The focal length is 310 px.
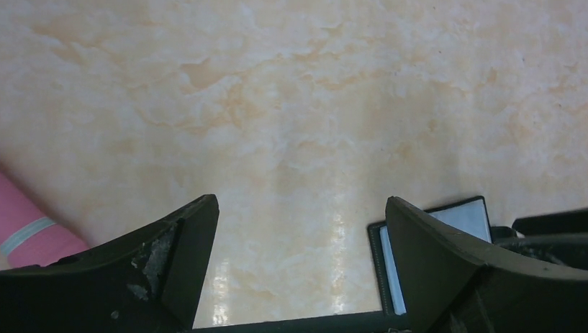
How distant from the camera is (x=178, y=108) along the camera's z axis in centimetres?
29.4

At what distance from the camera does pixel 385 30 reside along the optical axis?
0.349 meters

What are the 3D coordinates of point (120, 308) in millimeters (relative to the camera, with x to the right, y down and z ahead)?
(-40, 33, 72)

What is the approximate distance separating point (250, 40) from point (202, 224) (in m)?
0.237

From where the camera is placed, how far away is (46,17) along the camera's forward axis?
0.270m

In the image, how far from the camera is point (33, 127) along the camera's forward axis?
26.5cm

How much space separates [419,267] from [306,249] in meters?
0.222

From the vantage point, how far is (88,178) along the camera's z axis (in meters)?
0.274

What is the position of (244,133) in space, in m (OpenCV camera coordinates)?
(-0.049, -0.033, 0.308)

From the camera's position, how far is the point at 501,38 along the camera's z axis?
0.389 m

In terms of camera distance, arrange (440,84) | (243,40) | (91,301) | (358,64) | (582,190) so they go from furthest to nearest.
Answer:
(582,190) → (440,84) → (358,64) → (243,40) → (91,301)

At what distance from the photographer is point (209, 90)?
0.989ft

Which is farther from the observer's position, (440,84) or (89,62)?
(440,84)

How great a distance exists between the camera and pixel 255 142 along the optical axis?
0.310 metres

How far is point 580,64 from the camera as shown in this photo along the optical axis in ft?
1.377

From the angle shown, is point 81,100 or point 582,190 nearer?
point 81,100

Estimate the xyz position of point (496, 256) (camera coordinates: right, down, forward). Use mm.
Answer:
(51, 23, 77)

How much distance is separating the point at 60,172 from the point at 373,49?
1.080 ft

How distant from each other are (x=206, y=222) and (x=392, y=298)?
272 mm

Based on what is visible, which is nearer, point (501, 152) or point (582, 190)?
point (501, 152)

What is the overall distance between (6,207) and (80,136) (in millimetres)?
75

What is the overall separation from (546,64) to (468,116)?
15.0 cm

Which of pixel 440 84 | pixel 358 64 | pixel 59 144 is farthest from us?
pixel 440 84
